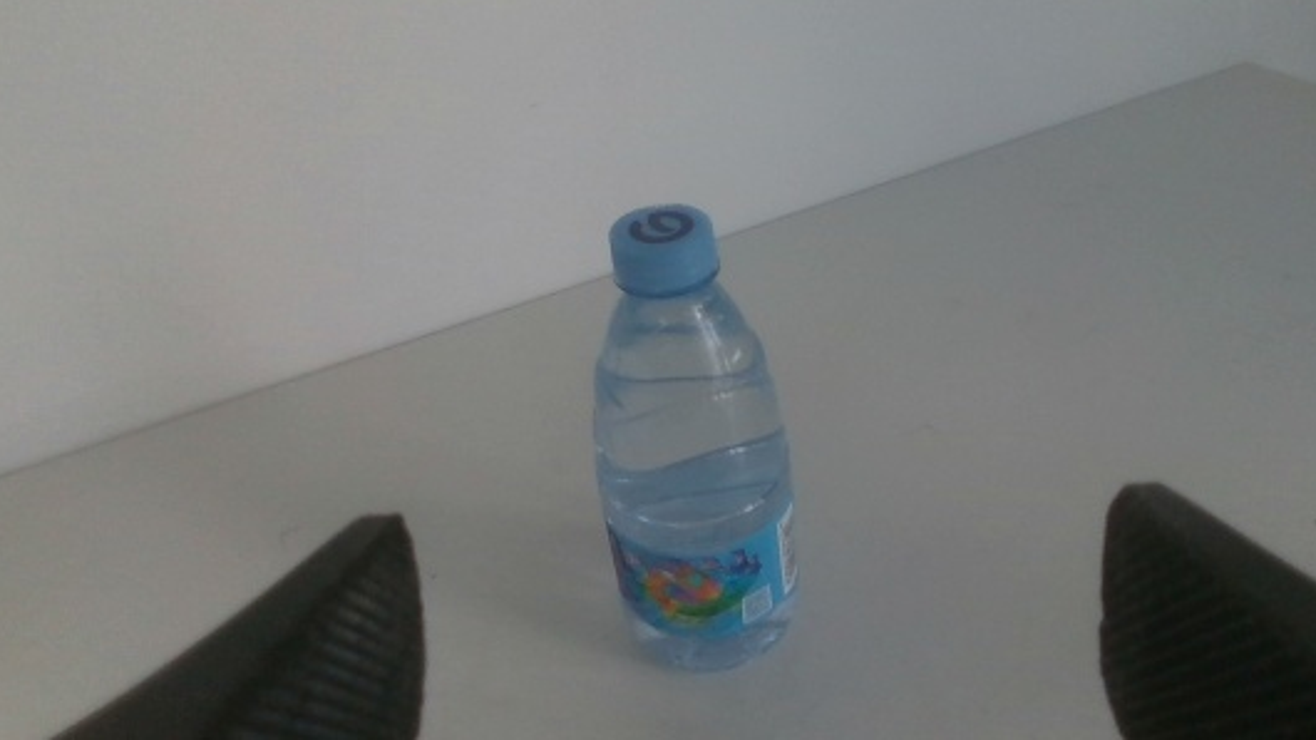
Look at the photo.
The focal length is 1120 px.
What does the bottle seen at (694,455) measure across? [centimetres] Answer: Close to 6.2 centimetres.
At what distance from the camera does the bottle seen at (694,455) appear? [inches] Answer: I'd estimate 13.8 inches.
